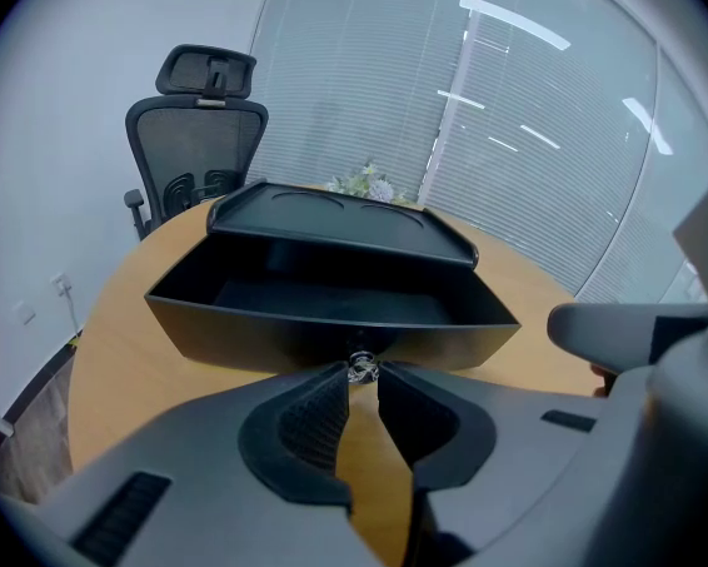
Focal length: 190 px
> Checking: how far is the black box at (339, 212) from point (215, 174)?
A string stretched from the black box at (339, 212) to point (215, 174) would measure 76.7 centimeters.
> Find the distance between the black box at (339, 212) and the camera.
Relative to the camera, the black box at (339, 212) sits at a depth of 17.8 centimeters.
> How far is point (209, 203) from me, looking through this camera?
The estimated depth of point (209, 203) from the camera is 30.0 centimeters.
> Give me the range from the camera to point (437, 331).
The camera sees point (437, 331) at a depth of 10.6 centimeters.
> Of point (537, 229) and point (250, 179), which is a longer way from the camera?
Seen from the camera, of point (537, 229) and point (250, 179) the further one is point (250, 179).
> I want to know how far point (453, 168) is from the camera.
The camera is separated from point (453, 168) by 63.8 centimeters.
